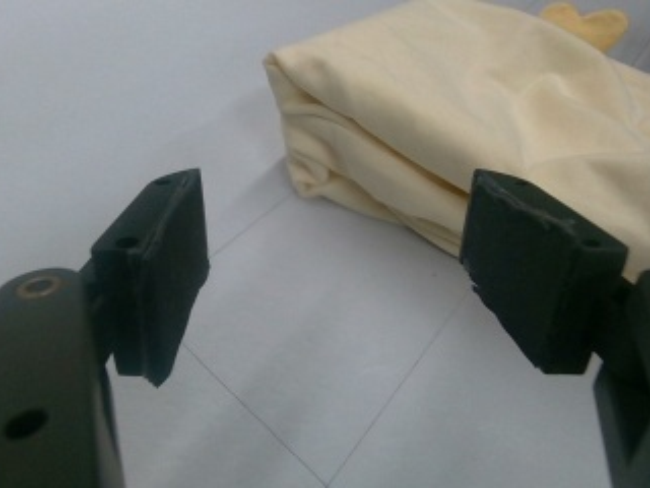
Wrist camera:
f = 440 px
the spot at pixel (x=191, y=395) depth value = 6 inches
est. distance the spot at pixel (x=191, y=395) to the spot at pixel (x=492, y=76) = 7 inches
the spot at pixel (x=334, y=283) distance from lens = 8 inches
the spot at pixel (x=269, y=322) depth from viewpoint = 7 inches
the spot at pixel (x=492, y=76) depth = 8 inches
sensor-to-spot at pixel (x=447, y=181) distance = 7 inches
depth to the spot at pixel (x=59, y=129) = 8 inches
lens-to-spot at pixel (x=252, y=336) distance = 7 inches
